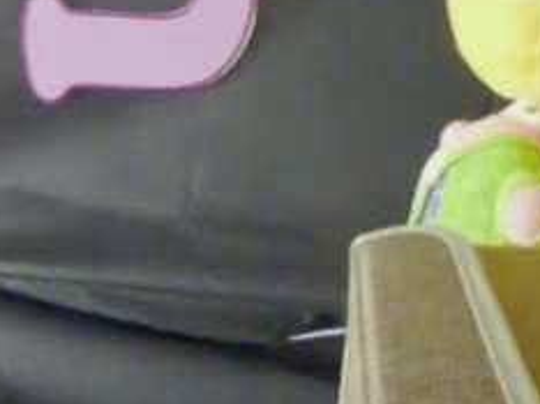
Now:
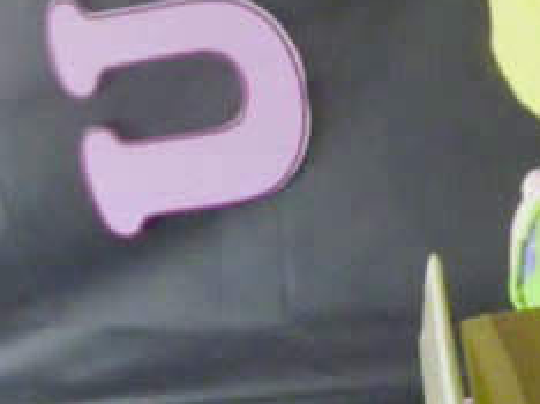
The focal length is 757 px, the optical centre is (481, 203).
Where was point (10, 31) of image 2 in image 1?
out of view
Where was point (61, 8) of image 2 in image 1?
out of view
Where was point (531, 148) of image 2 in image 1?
[459, 100]
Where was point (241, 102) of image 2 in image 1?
out of view
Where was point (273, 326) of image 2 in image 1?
[165, 221]
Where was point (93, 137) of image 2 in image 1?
out of view
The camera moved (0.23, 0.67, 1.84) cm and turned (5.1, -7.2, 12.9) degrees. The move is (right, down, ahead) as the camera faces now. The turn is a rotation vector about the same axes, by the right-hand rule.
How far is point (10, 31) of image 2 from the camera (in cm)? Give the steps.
Same point in image 1: out of view, so can't triangulate
Estimated depth ≈ 81.5 cm
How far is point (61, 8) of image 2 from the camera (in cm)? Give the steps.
Same point in image 1: out of view, so can't triangulate
Estimated depth ≈ 80.9 cm
